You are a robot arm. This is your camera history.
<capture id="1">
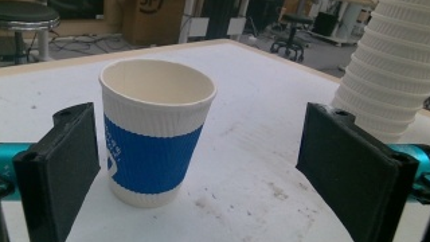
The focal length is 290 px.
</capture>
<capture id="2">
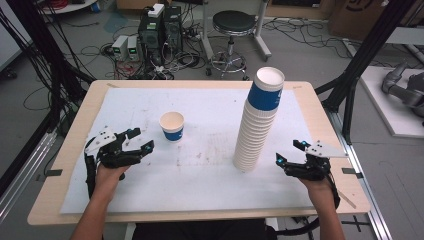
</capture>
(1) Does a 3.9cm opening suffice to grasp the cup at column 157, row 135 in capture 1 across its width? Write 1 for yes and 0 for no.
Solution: 0
